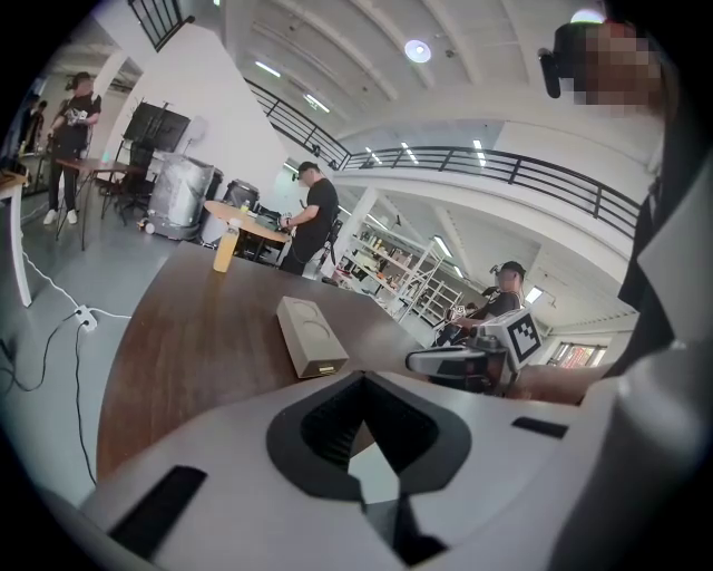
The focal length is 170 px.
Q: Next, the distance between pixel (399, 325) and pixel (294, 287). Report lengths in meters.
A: 0.713 m
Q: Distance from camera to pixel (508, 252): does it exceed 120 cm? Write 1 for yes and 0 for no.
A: 1
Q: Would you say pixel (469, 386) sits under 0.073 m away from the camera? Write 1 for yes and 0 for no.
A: 0
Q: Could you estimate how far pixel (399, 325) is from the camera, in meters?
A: 1.097 m
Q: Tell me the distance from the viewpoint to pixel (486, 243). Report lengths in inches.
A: 122.7 in
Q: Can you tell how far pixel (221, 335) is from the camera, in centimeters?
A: 31.0 cm
